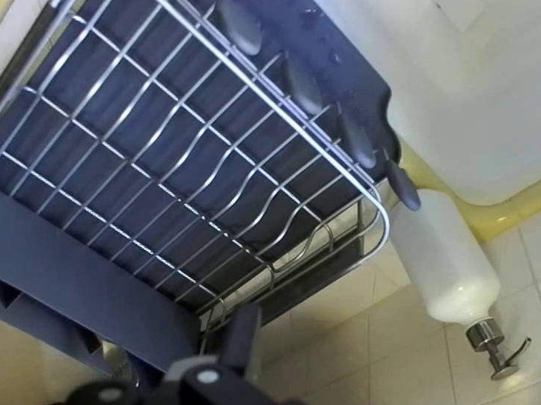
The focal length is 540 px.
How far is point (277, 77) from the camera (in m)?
0.464
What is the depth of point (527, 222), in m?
0.594
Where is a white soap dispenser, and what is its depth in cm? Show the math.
Position in the image: (448, 267)
Edge pixels: (424, 304), (492, 268)
Size in pixels = √((492 - 424)² + (304 - 268)²) = 77 px
Physical size ≈ 7.3 cm
Depth = focal length × physical size / size in pixels = 540 × 7.3 / 77 = 51.2 cm
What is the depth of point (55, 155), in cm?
52.9
